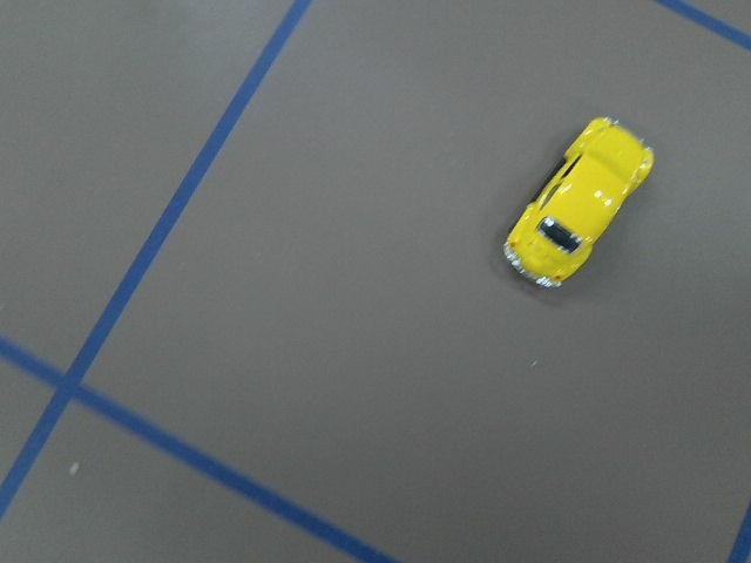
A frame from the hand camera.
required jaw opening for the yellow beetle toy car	4 centimetres
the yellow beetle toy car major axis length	10 centimetres
